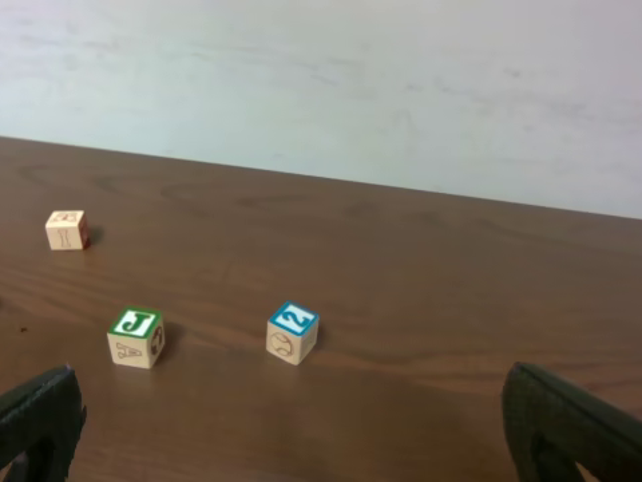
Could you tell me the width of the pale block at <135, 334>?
3.9 cm

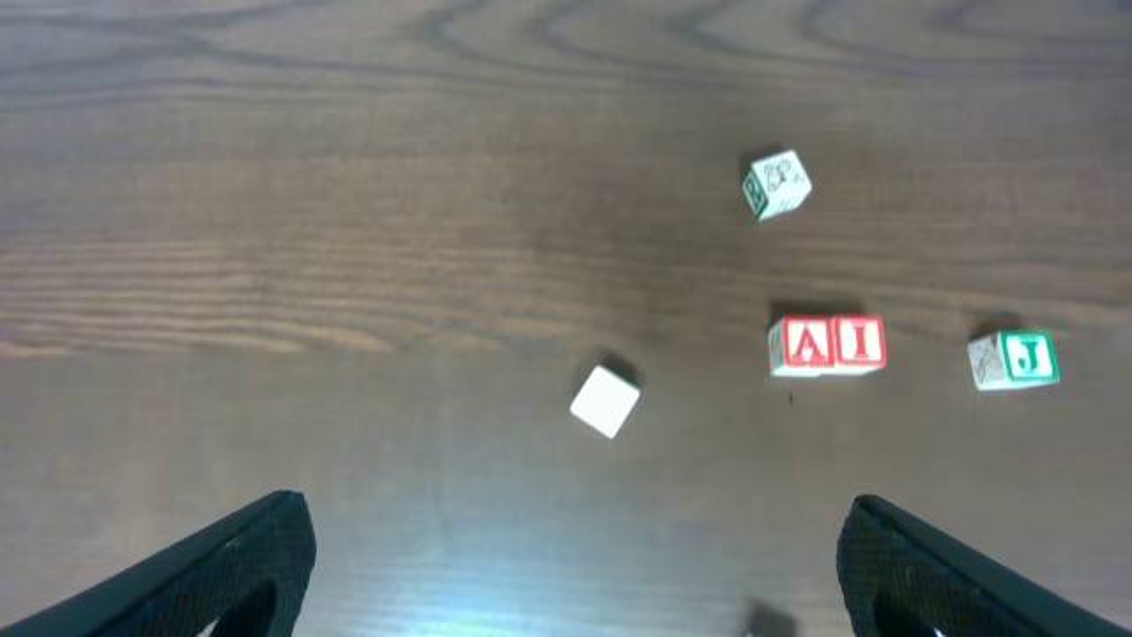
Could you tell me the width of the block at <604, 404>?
3.1 cm

